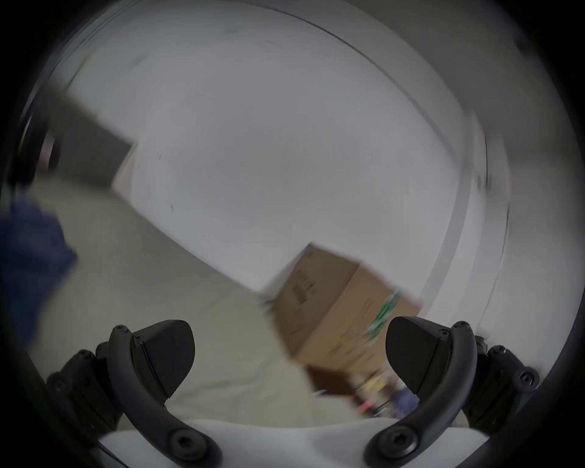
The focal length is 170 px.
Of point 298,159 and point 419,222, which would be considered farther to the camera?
point 419,222

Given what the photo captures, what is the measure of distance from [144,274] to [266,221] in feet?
2.56

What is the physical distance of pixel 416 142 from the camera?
4.406 ft

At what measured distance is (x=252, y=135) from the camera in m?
1.04

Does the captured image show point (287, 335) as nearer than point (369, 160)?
Yes

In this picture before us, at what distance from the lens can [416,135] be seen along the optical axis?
133.9 centimetres

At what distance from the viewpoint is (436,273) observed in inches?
59.97

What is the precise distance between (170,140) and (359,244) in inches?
64.01

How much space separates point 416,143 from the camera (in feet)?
4.41

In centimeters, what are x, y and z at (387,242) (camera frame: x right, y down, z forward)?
(81.9, 6.8, 136.2)

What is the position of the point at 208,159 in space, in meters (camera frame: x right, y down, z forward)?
(-0.553, -0.495, 0.991)

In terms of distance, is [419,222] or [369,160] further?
[419,222]

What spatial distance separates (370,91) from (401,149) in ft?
2.16

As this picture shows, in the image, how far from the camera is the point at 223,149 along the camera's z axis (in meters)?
1.01

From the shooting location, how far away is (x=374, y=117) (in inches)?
48.19

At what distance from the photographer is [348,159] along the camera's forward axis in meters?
1.21

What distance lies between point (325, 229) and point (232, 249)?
2.156 feet

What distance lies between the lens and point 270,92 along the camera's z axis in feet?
3.35

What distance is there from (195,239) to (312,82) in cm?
153.5

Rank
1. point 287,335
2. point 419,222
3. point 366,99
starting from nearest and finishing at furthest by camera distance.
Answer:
point 287,335 → point 366,99 → point 419,222

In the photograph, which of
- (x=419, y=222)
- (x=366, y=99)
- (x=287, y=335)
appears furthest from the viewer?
(x=419, y=222)

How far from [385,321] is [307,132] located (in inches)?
50.17

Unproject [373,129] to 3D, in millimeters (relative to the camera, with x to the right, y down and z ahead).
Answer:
(705, -919, 1230)
